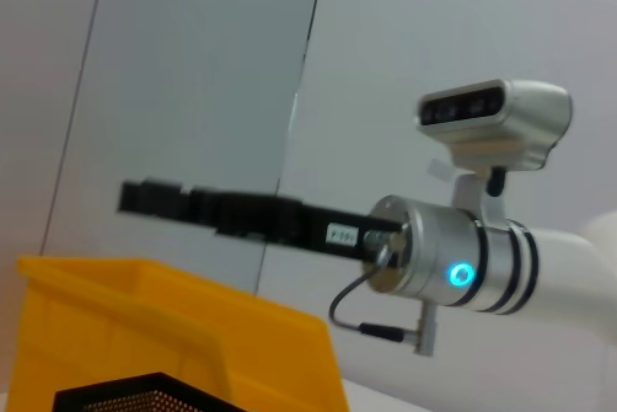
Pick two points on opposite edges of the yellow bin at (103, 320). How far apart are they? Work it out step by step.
Real size ≈ 22.3 cm
Opposite edges: (19, 340), (330, 340)
Size in pixels = 330 − 19 = 311 px
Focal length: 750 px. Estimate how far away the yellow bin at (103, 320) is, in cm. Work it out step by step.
Depth = focal length × real size ÷ size in pixels = 750 × 22.3 ÷ 311 = 53.8 cm
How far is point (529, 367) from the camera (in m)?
0.824
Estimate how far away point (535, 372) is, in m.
0.821
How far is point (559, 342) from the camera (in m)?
0.814
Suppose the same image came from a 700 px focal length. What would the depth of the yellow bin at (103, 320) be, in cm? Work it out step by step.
Depth = focal length × real size ÷ size in pixels = 700 × 22.3 ÷ 311 = 50.2 cm
